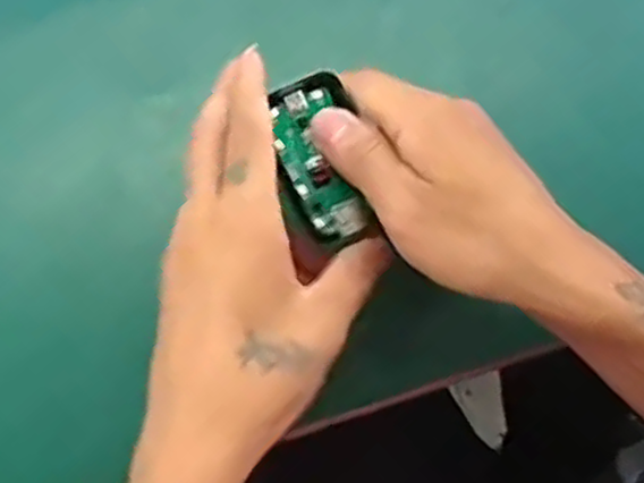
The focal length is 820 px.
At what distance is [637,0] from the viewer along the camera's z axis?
1.454 ft

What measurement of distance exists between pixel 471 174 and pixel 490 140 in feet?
0.073

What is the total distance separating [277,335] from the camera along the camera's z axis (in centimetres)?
30.4

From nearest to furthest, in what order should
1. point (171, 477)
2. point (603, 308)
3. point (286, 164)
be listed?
point (171, 477)
point (603, 308)
point (286, 164)

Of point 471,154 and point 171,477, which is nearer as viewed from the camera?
point 171,477

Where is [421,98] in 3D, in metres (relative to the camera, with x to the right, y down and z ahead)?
(0.041, -0.060, 0.339)

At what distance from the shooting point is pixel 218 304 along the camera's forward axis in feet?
0.985

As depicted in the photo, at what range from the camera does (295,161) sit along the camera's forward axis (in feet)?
1.156

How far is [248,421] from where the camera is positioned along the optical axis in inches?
11.34

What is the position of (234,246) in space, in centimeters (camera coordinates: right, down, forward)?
(-3.2, 0.2, 30.5)

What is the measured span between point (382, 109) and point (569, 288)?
0.346 ft

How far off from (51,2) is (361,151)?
27.3 cm

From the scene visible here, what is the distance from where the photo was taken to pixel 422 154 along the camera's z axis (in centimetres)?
33.0

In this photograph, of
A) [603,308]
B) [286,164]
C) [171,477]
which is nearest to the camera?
[171,477]

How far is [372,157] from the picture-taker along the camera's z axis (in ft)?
1.105

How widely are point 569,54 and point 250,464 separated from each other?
29.8 cm

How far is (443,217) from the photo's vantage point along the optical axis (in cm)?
31.5

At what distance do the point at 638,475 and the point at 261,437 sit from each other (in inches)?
5.92

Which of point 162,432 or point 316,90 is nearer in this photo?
point 162,432

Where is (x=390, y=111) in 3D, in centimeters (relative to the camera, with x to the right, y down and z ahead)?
(2.9, -5.4, 34.2)

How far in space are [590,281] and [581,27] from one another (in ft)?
0.638

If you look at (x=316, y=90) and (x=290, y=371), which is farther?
(x=316, y=90)

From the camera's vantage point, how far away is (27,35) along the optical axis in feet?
1.693
